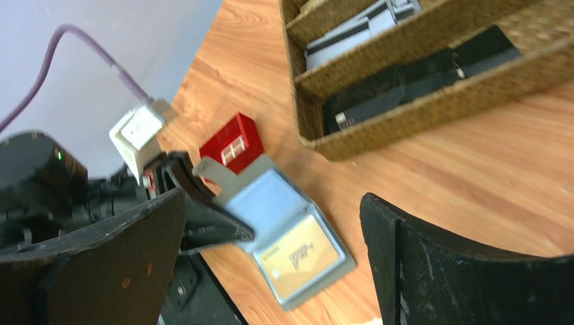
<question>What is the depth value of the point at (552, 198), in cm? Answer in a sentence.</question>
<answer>The distance between the lens and the point at (552, 198) is 21.8 centimeters.</answer>
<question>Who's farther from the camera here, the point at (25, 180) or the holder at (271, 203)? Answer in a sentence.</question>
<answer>Measured from the camera, the farther of the point at (25, 180) and the holder at (271, 203) is the holder at (271, 203).</answer>
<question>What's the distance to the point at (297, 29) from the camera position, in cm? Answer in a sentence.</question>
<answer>The point at (297, 29) appears at a camera distance of 36.4 centimeters.</answer>
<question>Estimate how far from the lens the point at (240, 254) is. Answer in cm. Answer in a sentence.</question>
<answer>The point at (240, 254) lies at roughly 39.7 centimeters from the camera.</answer>
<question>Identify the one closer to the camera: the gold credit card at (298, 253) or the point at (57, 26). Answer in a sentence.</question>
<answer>For the gold credit card at (298, 253) versus the point at (57, 26), closer to the camera is the gold credit card at (298, 253).</answer>
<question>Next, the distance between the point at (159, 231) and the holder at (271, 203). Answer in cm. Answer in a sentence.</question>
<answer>Measured in 3D, the distance from the point at (159, 231) to the holder at (271, 203) is 19.8 centimeters.</answer>
